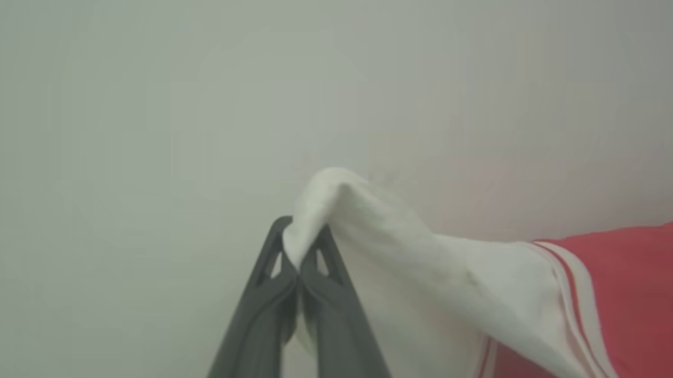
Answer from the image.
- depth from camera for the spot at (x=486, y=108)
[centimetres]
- 25.3 centimetres
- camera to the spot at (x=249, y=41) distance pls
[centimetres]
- 21.4 centimetres
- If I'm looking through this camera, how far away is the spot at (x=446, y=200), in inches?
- 10.3 inches
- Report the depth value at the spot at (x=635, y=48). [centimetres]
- 26.6 centimetres
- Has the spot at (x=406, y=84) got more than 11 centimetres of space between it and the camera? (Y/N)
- Y
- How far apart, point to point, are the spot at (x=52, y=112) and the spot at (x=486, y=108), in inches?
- 10.3 inches
